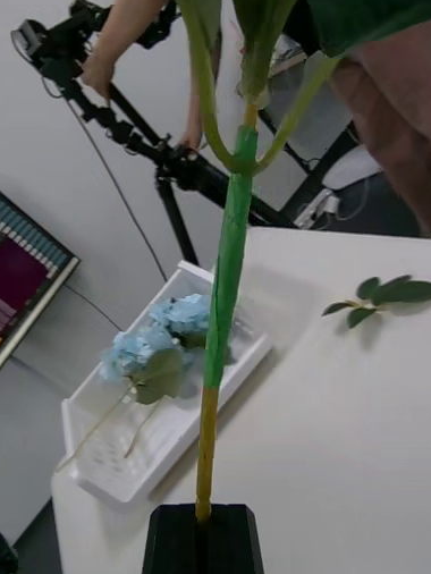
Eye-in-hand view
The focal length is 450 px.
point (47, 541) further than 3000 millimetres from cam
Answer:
No.
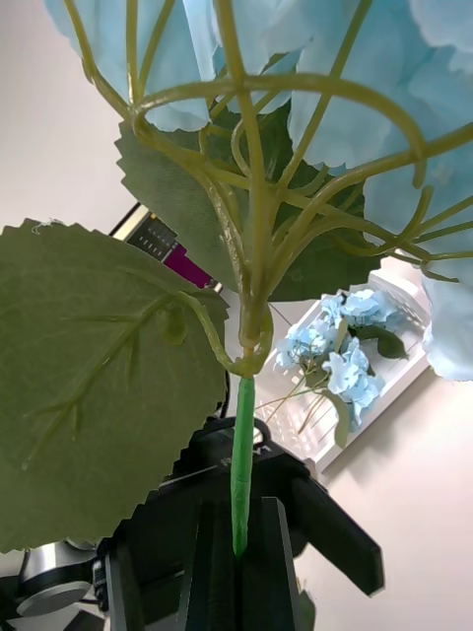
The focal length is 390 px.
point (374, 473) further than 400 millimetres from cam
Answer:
Yes.
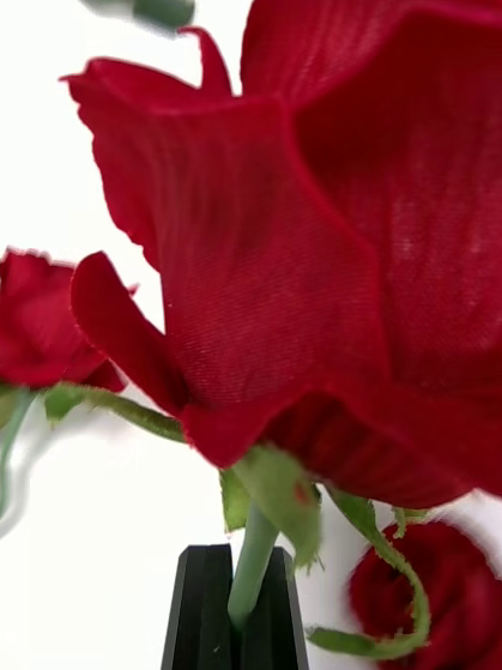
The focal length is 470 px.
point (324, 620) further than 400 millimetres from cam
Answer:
No.
